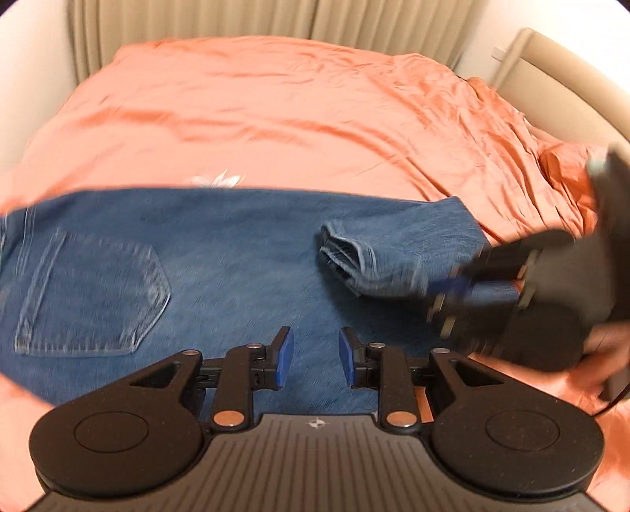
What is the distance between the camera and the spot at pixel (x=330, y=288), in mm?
approx. 256 millimetres
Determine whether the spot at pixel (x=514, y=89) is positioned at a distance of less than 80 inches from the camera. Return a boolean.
true
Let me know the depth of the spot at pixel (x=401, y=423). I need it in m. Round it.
approx. 0.06 metres
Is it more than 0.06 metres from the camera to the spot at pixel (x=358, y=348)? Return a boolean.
true
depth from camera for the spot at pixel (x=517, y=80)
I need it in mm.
approx. 1059 millimetres
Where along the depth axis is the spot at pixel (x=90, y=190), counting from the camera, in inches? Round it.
approx. 9 inches
